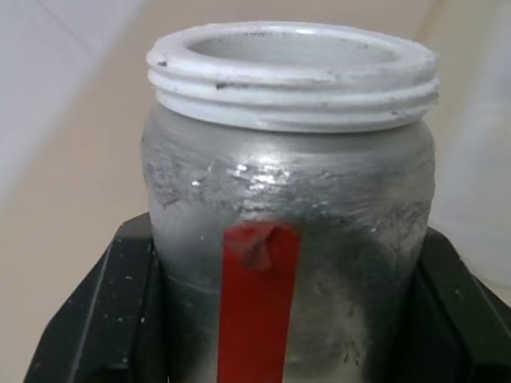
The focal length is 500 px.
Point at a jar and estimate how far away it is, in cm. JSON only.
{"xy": [289, 205], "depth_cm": 5.9}
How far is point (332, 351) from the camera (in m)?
0.067
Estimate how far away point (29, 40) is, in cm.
53.5
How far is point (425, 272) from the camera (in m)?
0.072
